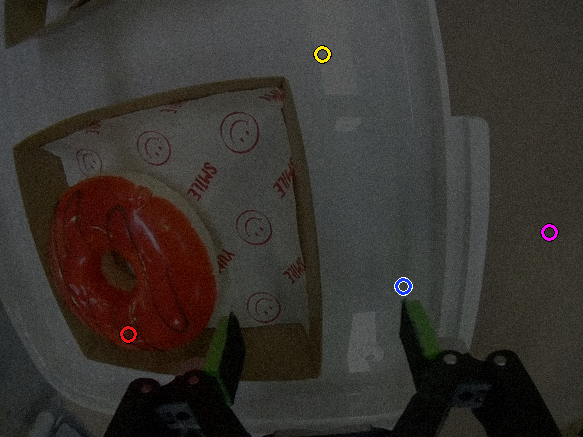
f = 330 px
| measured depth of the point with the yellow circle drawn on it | 12.6 centimeters |
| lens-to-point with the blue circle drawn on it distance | 15.7 centimeters |
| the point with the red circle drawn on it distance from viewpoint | 14.0 centimeters |
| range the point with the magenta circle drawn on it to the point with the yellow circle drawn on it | 15.9 centimeters |
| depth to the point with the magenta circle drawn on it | 15.0 centimeters |
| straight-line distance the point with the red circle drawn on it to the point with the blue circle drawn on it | 13.7 centimeters |
